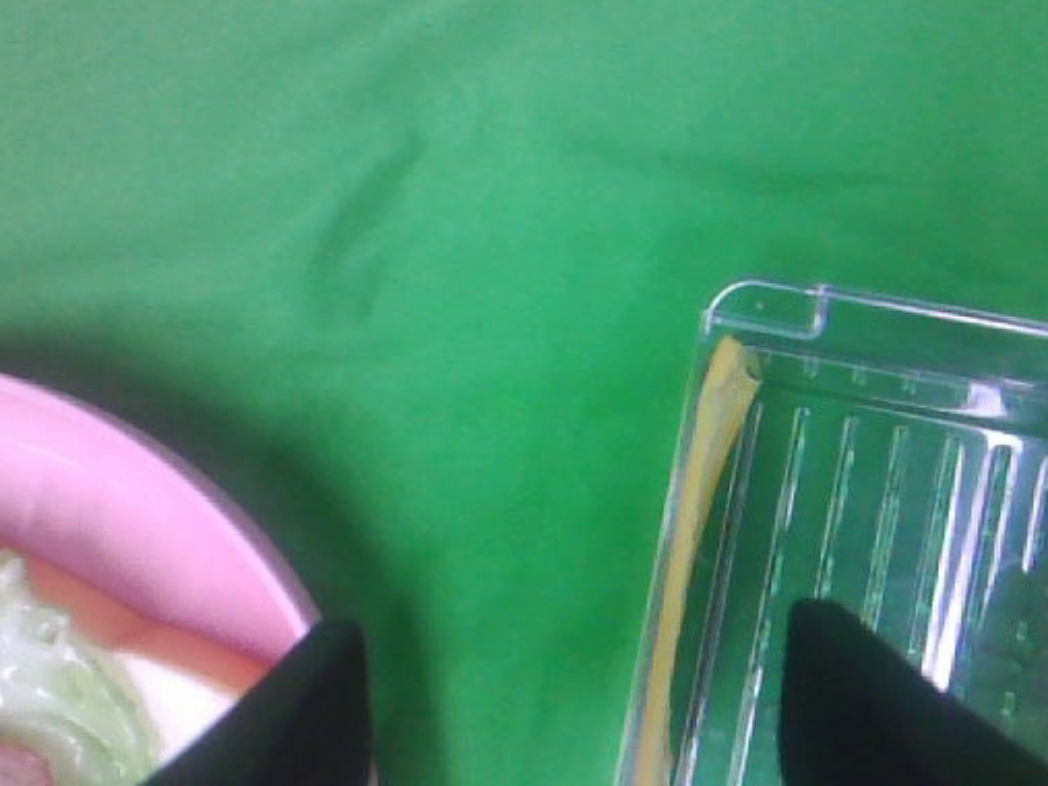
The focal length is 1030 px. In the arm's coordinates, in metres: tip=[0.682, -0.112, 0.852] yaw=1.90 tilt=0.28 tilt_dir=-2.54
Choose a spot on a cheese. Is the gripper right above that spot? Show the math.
Cheese: at (679, 580)
Where the gripper would land: (584, 508)
Error right in the image: about 0.020 m
Error up in the image: about -0.014 m
Image right, in the arm's axes = (cos(yaw), sin(yaw)) = (cos(1.90), sin(1.90)) = (-0.323, 0.946)
Image up, in the arm's axes = (-sin(yaw), cos(yaw)) = (-0.946, -0.323)
Move = error right * image right + error up * image up = 0.020 * (-0.323, 0.946) + (-0.014) * (-0.946, -0.323) = (0.007, 0.023) m
Goal = tip + move = (0.682, -0.112) + (0.007, 0.023) = (0.689, -0.089) m
Length of the move = sqrt(0.007^2 + 0.023^2) = 0.024 m
Lined up (within 0.02 m)? 0.024 >= 0.02, so no
